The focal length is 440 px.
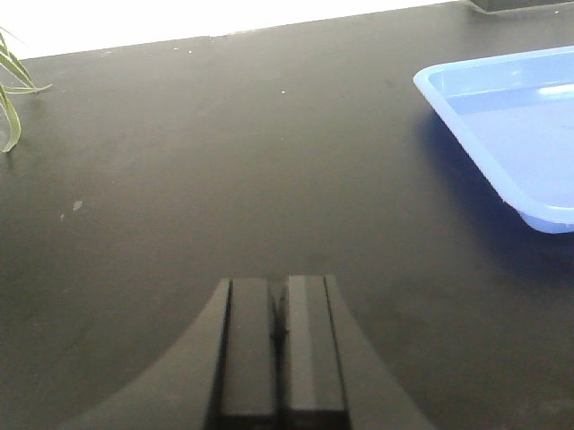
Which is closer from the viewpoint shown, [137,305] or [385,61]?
[137,305]

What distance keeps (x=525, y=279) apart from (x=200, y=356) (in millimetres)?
239

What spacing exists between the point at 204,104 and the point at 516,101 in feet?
1.095

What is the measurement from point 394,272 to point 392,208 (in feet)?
0.213

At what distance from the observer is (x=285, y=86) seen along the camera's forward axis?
54.2 cm

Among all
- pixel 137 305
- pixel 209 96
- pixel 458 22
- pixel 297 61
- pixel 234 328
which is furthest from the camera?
pixel 458 22

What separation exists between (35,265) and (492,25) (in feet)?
2.091

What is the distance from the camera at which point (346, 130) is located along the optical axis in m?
0.433

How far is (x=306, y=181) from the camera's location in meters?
0.370

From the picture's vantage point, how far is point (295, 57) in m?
0.624

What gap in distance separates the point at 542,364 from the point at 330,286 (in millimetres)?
173

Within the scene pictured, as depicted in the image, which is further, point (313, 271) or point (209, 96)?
point (209, 96)

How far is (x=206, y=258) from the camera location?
1.011 feet

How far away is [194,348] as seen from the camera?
0.083 m

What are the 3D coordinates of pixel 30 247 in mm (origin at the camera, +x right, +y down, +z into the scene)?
(-191, 40, 344)

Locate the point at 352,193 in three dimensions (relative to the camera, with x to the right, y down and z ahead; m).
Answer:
(0.059, -0.003, 0.349)

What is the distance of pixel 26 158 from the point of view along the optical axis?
472 mm

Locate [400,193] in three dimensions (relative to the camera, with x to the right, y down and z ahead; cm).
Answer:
(9.4, -0.3, 34.0)

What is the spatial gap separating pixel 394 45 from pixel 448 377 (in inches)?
19.70

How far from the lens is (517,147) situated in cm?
36.9

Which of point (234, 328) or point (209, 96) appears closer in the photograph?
point (234, 328)

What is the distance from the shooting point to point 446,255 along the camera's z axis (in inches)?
11.08

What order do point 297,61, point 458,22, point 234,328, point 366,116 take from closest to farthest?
point 234,328
point 366,116
point 297,61
point 458,22
